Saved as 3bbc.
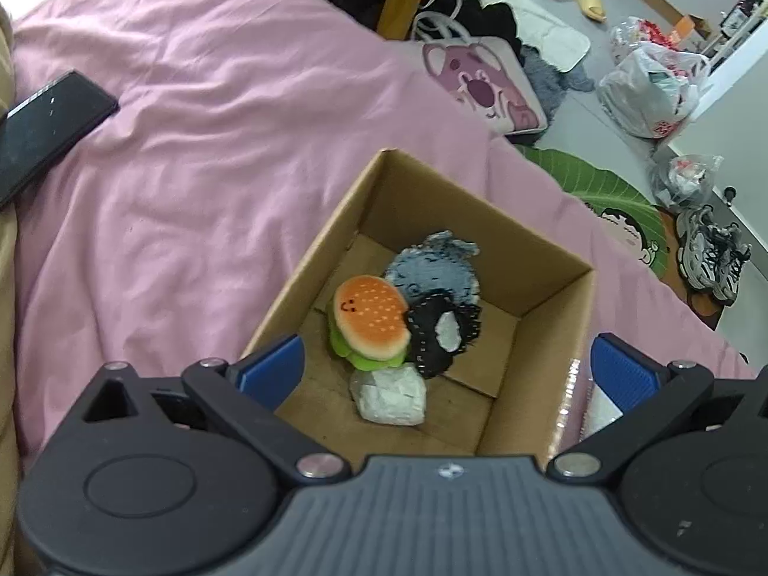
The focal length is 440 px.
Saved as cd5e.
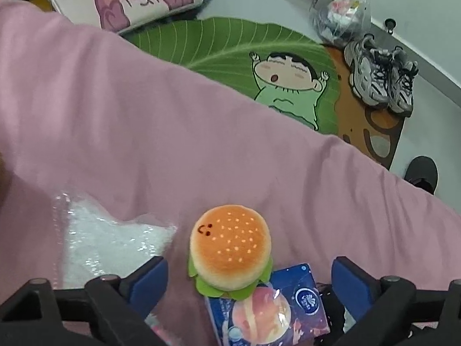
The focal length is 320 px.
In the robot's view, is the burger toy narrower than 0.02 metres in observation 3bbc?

No.

